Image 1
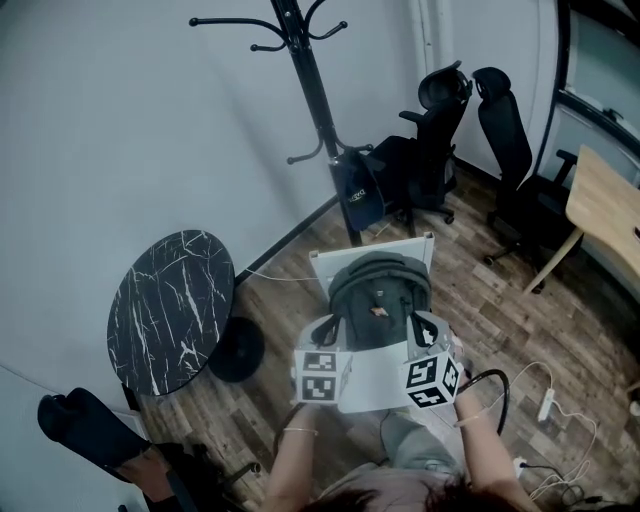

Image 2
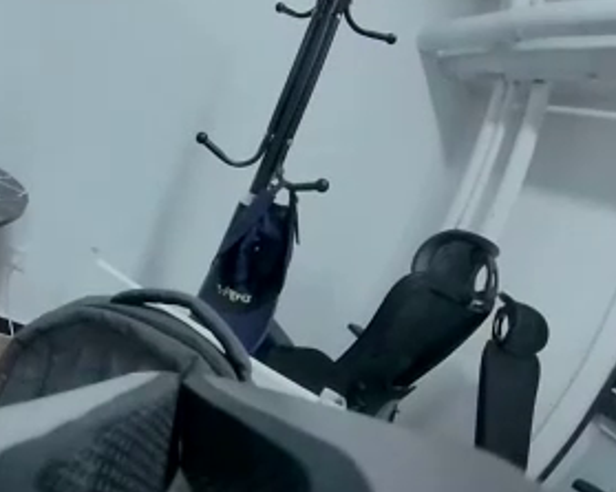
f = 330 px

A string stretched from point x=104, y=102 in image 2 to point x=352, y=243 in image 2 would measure 135 centimetres.
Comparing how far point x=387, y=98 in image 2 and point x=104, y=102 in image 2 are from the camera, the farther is point x=387, y=98 in image 2.
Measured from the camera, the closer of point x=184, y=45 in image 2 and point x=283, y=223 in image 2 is point x=283, y=223 in image 2.
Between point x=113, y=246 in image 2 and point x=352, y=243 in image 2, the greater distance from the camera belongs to point x=352, y=243 in image 2.
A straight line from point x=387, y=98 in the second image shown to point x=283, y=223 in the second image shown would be 132 centimetres long.
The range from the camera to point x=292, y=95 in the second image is 57 centimetres.
